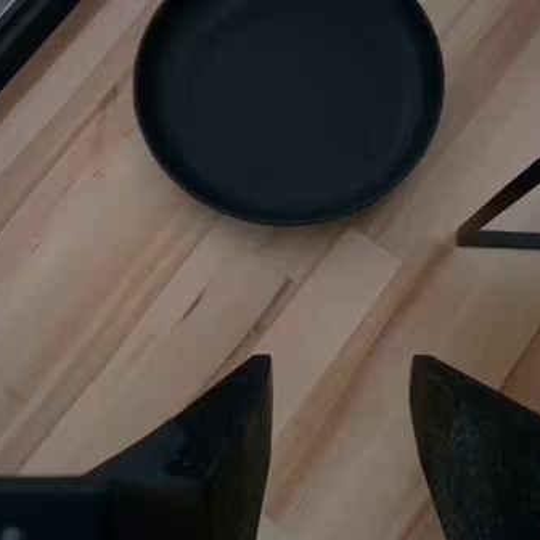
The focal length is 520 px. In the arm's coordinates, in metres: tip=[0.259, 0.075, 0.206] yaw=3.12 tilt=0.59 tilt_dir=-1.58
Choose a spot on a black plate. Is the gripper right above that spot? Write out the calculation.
Black plate: pixel (290, 85)
Spot straight below the gripper: (322, 410)
Error right in the picture ~ -0.020 m
Error up in the picture ~ 0.212 m
Picture right, in the arm's axes = (cos(yaw), sin(yaw)) = (cos(3.12), sin(3.12)) = (-1.000, 0.022)
Picture up, in the arm's axes = (-sin(yaw), cos(yaw)) = (-0.022, -1.000)
Move = error right * picture right + error up * picture up = -0.020 * (-1.000, 0.022) + 0.212 * (-0.022, -1.000) = (0.015, -0.212) m
New position = tip + move = (0.259, 0.075) + (0.015, -0.212) = (0.274, -0.137) m
Distance to move = sqrt(0.015**2 + (-0.212)**2) = 0.213 m
Lined up (within 0.02 m)? 0.213 >= 0.02, so no
